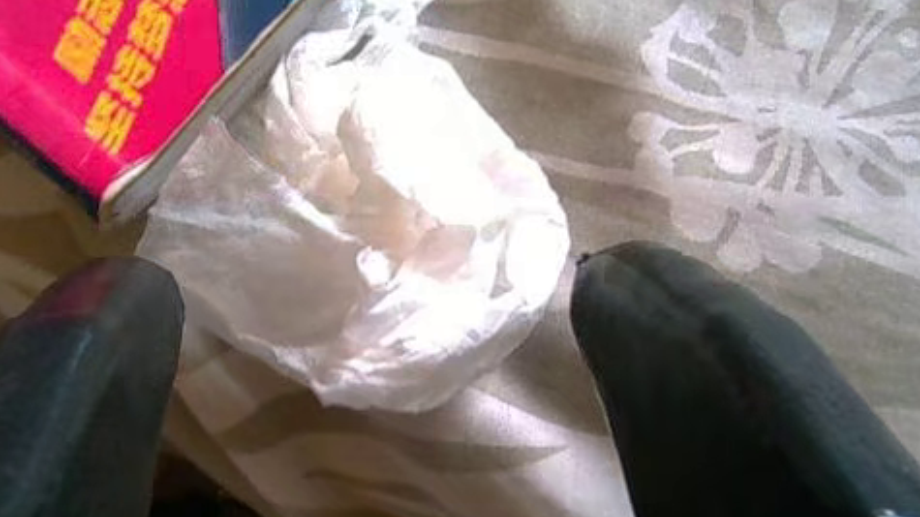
Judging by the image, how wide do you think the crumpled white tissue is in centimetres? Just the number.
5.2
Tell me how far into the scene the crumpled white tissue sits, measured from the camera. Answer in centimetres. Just the number.
11.1
